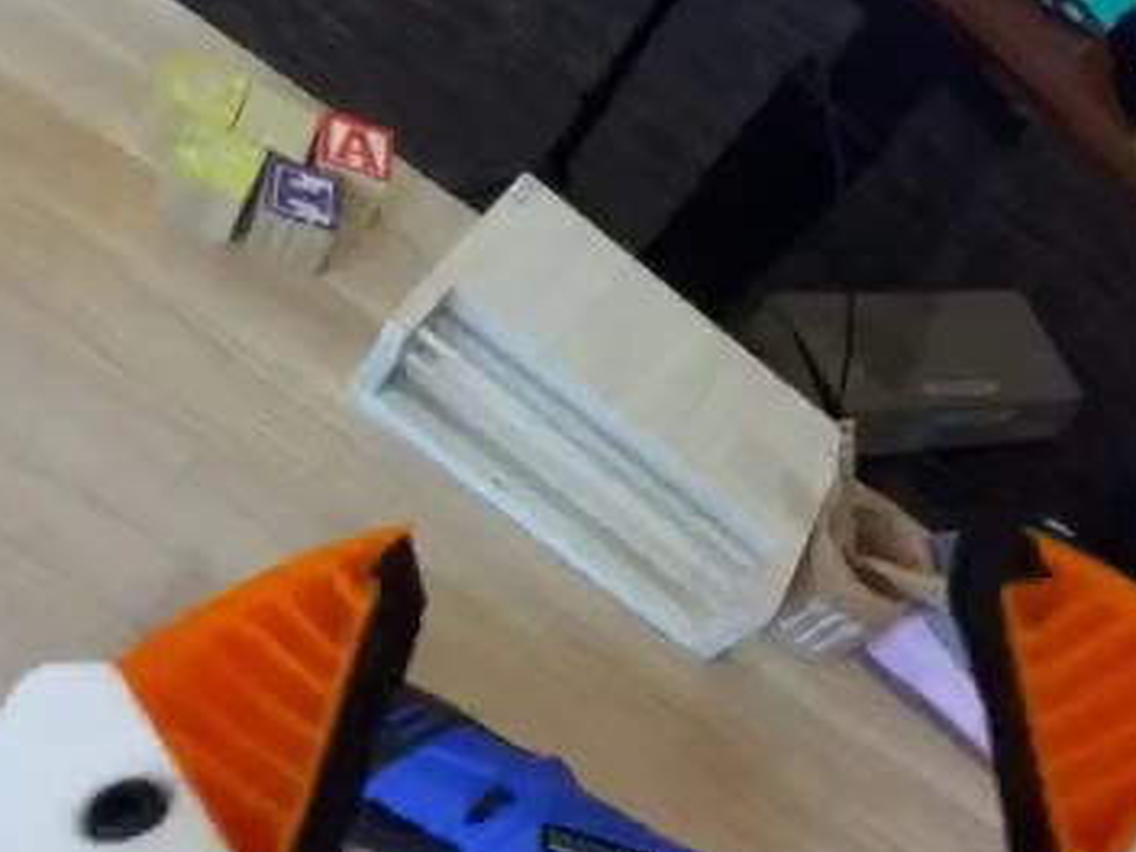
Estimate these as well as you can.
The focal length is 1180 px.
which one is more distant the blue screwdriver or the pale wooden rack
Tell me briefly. The pale wooden rack is the more distant one.
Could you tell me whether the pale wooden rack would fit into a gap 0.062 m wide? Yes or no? No
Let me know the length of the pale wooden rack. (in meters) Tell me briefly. About 0.188 m.
